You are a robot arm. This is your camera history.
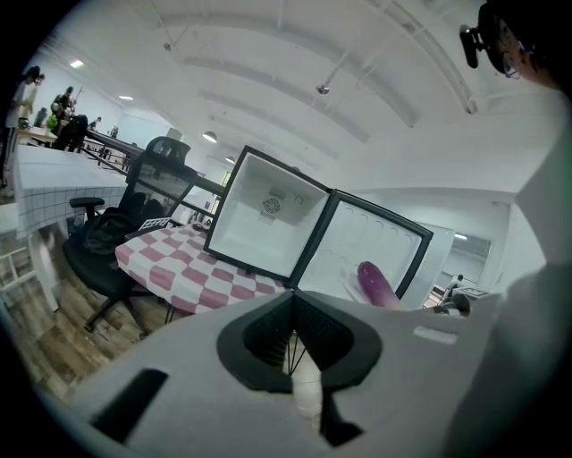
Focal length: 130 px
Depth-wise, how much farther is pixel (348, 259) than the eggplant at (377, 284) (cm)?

29.9 cm

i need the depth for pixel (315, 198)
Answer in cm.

63.7 cm

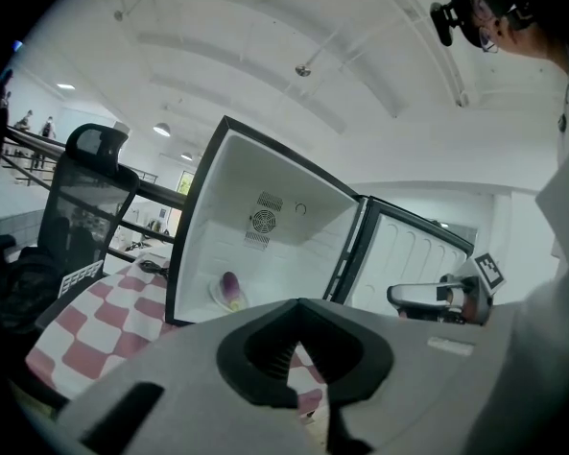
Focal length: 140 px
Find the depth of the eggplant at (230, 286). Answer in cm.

41.0 cm

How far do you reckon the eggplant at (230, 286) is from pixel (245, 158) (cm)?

36.1 cm

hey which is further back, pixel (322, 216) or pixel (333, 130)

pixel (333, 130)

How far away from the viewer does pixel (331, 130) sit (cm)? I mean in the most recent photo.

307.9 cm

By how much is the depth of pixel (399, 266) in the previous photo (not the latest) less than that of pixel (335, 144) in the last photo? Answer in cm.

291.8 cm

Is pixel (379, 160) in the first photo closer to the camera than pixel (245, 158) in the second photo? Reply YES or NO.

NO

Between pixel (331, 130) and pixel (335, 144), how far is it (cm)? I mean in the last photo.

38.6 cm

